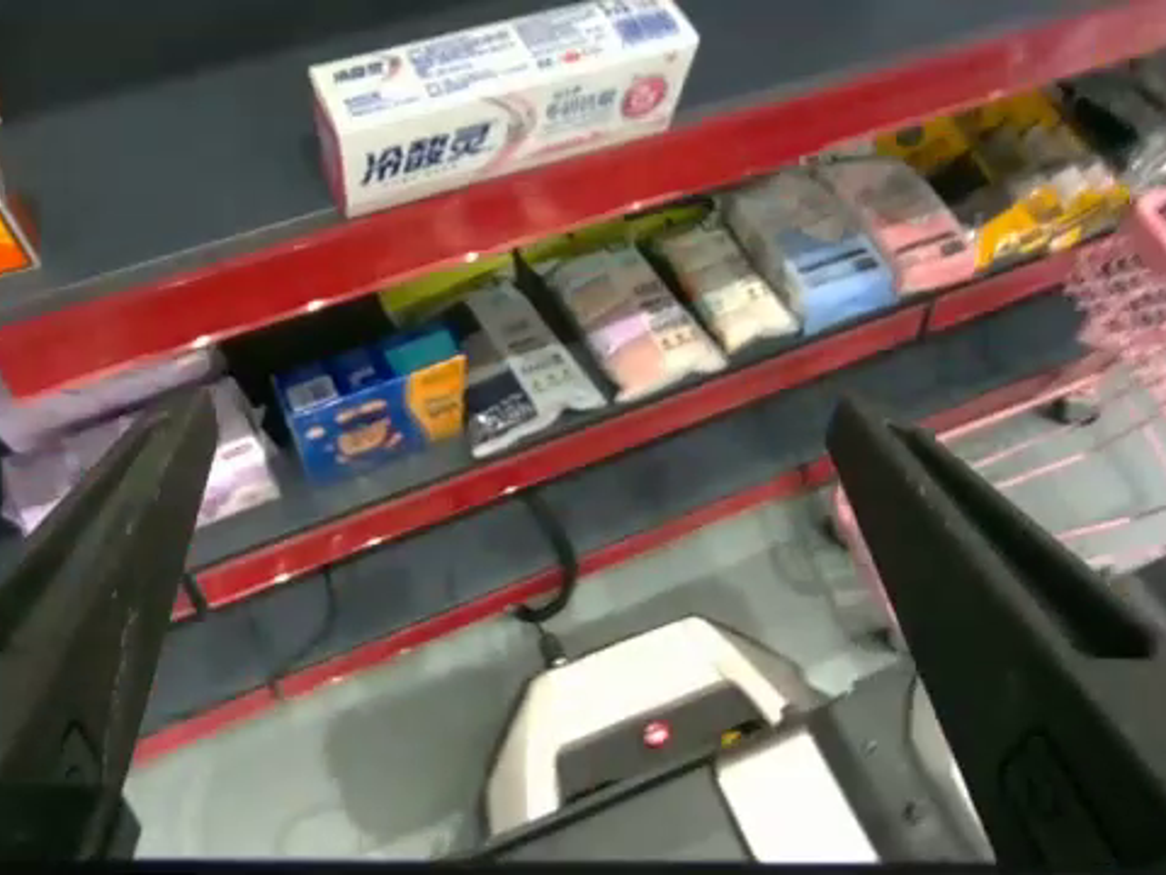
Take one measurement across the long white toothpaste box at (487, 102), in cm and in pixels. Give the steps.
Actual size ≈ 19.2 cm
Edges: (324, 143), (692, 51)
Apparent size = √((692 − 324)² + (143 − 51)²) = 379 px
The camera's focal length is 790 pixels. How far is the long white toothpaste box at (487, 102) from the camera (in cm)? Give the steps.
Distance = focal length × actual size ÷ apparent size = 790 × 19.2 ÷ 379 = 40.0 cm
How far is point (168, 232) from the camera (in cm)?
39.0
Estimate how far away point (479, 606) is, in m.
1.183
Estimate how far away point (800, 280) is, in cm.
86.9
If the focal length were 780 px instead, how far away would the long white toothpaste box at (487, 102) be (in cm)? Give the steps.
Distance = focal length × actual size ÷ apparent size = 780 × 19.2 ÷ 379 = 39.5 cm
